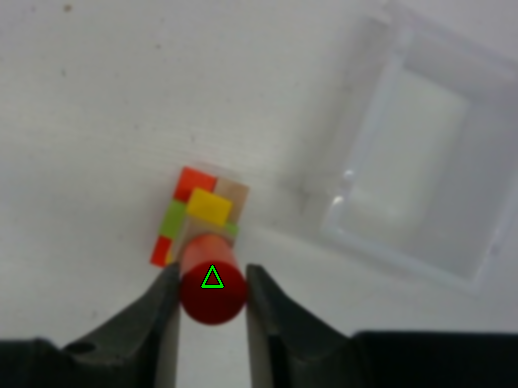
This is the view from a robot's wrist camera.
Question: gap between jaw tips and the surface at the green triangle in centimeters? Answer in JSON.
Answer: {"estimate_cm": 1.5}

